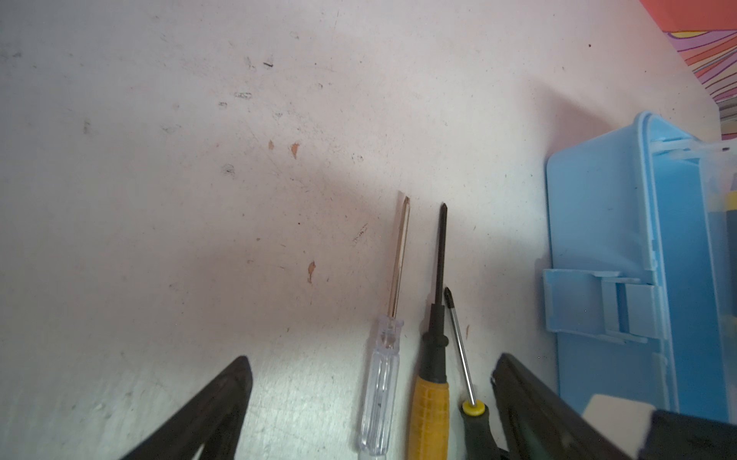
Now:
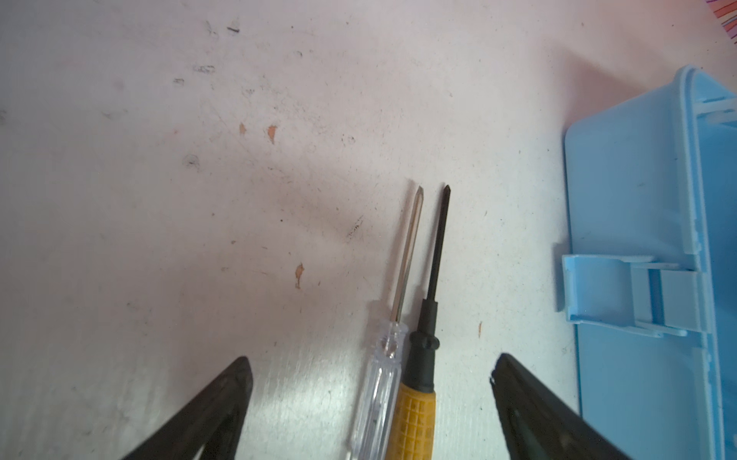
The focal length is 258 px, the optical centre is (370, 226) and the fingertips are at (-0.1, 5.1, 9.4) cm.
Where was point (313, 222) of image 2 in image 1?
[325, 226]
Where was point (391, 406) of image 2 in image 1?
[396, 393]
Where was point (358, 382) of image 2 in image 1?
[361, 370]
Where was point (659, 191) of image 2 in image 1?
[623, 215]
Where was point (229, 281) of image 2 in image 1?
[253, 272]
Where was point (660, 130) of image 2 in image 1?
[623, 163]
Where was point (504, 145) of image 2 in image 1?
[492, 169]
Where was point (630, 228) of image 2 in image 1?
[601, 246]
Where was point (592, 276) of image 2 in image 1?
[569, 289]
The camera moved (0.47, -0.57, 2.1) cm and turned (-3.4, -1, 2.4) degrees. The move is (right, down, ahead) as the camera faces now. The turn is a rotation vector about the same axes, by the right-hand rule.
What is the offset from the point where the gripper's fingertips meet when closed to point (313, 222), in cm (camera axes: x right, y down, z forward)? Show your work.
Match in image 1: (325, 226)
Lens distortion: small
Without the rotation = (325, 226) rotated by (3.4, 1, -2.4) degrees = (329, 212)
Shift in x = 329 − 313 = 16 px
Pixels from centre = 329 − 370 = -41 px
Depth = (focal length × move right − pixels from centre × move ahead) / shift = (258 × 0.47 − (-41) × 2.1) / 16 = (121.26 − (-86.1)) / 16 = 207.36 / 16 = 13.0 cm
Right of the camera = (x − centre x) × depth / focal length = (313 − 370) × 13.0 / 258 = -2.9 cm
Down from the camera = (y − centre y) × depth / focal length = (222 − 226) × 13.0 / 258 = -0.2 cm
Offset = (right, down, depth) − fingertips = (-2.9, -0.2, 13.0) − (-0.1, 5.1, 9.4) = (-2.8, -5.3, 3.6) cm
Between the fingers? no
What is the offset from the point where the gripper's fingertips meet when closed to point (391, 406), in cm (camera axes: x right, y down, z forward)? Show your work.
Match in image 1: (396, 393)
Lens distortion: small
Without the rotation = (396, 393) rotated by (3.4, 1, -2.4) degrees = (406, 371)
Shift in y = 371 − 406 = -35 px
Pixels from centre = 371 − 226 = 145 px
Depth = (focal length × move down − pixels from centre × move ahead) / shift = (258 × (-0.57) − 145 × 2.1) / (-35) = (-147.06 − 304.5) / (-35) = -451.56 / (-35) = 12.9 cm
Right of the camera ≈ 1.1 cm
Down from the camera ≈ 8.5 cm
Offset = (right, down, depth) − fingertips = (1.1, 8.5, 12.9) − (-0.1, 5.1, 9.4) = (1.2, 3.4, 3.5) cm
Between the fingers? no
